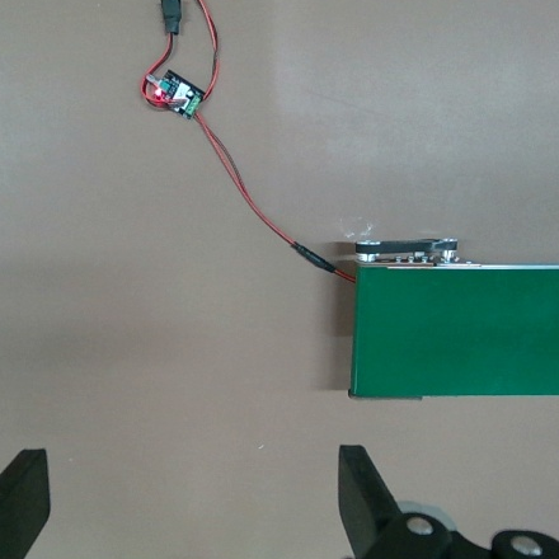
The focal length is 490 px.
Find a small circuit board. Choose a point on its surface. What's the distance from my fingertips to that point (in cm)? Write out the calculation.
Where the fingertips would meet: at (196, 458), depth ≈ 16.4 cm
Small circuit board: at (179, 92), depth ≈ 55.0 cm
Ahead = object depth − fingertip depth = 55.0 − 16.4 = 38.6 cm
Right of the fingertips ≈ -4.3 cm
Down from the fingertips ≈ -26.4 cm
Straight-line distance = √(ahead² + right² + down²) = √(38.6² + (-4.3)² + (-26.4)²) = 47.0 cm
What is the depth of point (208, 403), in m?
0.63
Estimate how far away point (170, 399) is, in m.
0.63
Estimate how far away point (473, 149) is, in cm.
57.5
